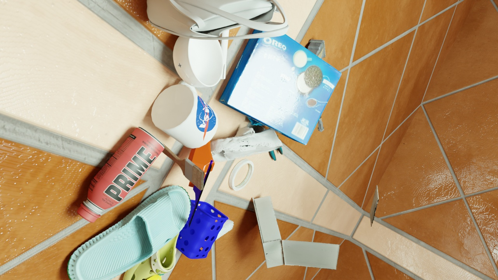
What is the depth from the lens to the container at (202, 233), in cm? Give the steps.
Opposite edges: (212, 205), (183, 254)
Actual span across the view ≈ 13.8 cm
Span in pixels = √((212 − 183)² + (254 − 205)²) = 57 px
Focal length ≈ 360 px
Distance = focal length × actual span / span in pixels = 360 × 13.8 / 57 = 87.2 cm
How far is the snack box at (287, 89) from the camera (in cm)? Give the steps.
Opposite edges: (237, 62), (326, 105)
Actual span across the view ≈ 22.8 cm
Span in pixels = √((326 − 237)² + (105 − 62)²) = 99 px
Distance = focal length × actual span / span in pixels = 360 × 22.8 / 99 = 82.9 cm
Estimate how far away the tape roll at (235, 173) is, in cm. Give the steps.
Opposite edges: (248, 159), (232, 190)
Actual span across the view ≈ 9.5 cm
Span in pixels = √((248 − 232)² + (190 − 159)²) = 35 px
Distance = focal length × actual span / span in pixels = 360 × 9.5 / 35 = 97.7 cm
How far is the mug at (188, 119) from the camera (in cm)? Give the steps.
Opposite edges: (157, 95), (215, 133)
Actual span across the view ≈ 13.0 cm
Span in pixels = √((215 − 157)² + (133 − 95)²) = 69 px
Distance = focal length × actual span / span in pixels = 360 × 13.0 / 69 = 67.8 cm
